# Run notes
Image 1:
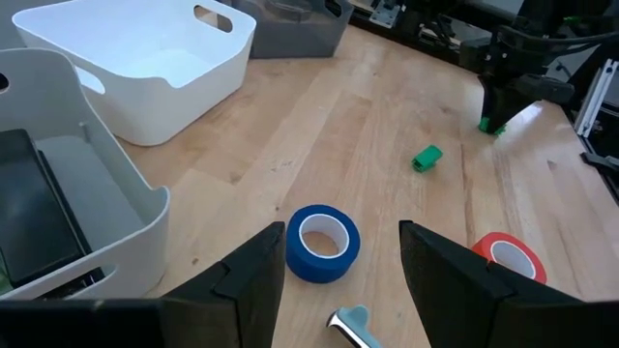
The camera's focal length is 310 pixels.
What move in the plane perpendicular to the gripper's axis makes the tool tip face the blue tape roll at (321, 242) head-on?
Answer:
0.2 centimeters to the left and 9.1 centimeters down
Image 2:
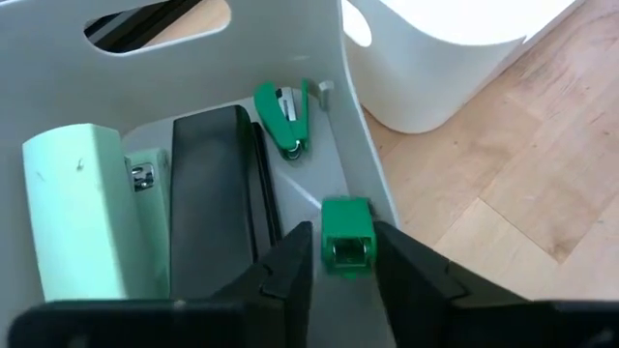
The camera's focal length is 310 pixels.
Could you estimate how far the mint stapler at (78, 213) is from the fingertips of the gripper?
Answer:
8.9 centimeters
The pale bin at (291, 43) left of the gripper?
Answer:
yes
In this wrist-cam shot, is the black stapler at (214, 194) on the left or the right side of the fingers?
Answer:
left
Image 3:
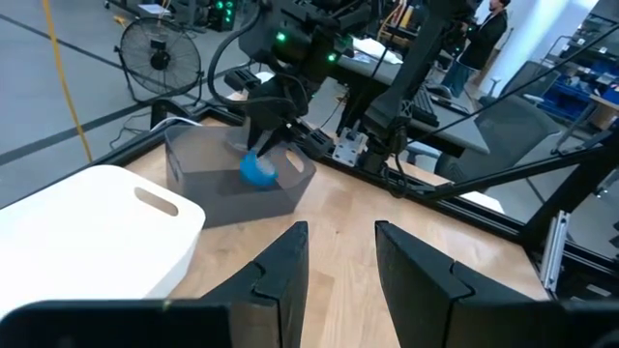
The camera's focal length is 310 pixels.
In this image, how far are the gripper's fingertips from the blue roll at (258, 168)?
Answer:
41.0 centimeters
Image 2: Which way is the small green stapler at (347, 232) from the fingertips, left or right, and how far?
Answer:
0.1 centimeters to the right
